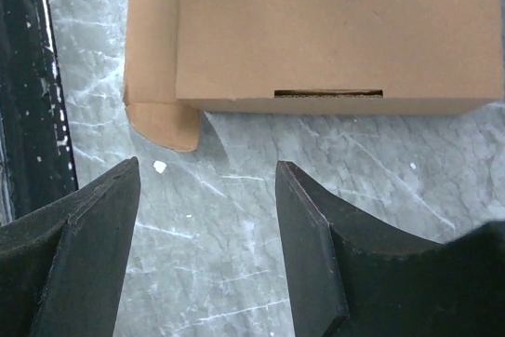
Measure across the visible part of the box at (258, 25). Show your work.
Physical size: about 23.7 cm
Endpoints: (128, 25), (500, 25)
Size in pixels = 500 - 128 = 372 px
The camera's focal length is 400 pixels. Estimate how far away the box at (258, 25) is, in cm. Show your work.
Depth = focal length * physical size / size in pixels = 400 * 23.7 / 372 = 25.5 cm
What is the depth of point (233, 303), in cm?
29.1
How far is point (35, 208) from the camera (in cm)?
33.4
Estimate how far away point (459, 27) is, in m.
0.215
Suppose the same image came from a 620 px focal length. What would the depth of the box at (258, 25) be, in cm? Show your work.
Depth = focal length * physical size / size in pixels = 620 * 23.7 / 372 = 39.5 cm
